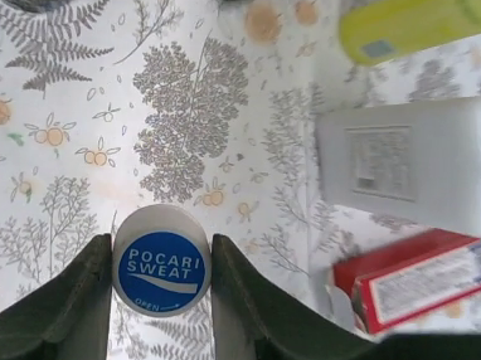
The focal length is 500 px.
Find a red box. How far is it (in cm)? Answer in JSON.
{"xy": [396, 283], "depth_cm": 38.5}
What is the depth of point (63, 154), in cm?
36.4
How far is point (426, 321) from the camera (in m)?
0.44
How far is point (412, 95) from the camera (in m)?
0.42
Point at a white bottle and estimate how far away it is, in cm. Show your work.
Position in the image: (467, 165)
Edge pixels: (437, 101), (450, 230)
Apparent size = √((450 − 437)² + (230 − 101)²) = 130 px
Physical size ≈ 7.1 cm
Distance = focal length × physical size ÷ apparent size = 500 × 7.1 ÷ 130 = 27.3 cm
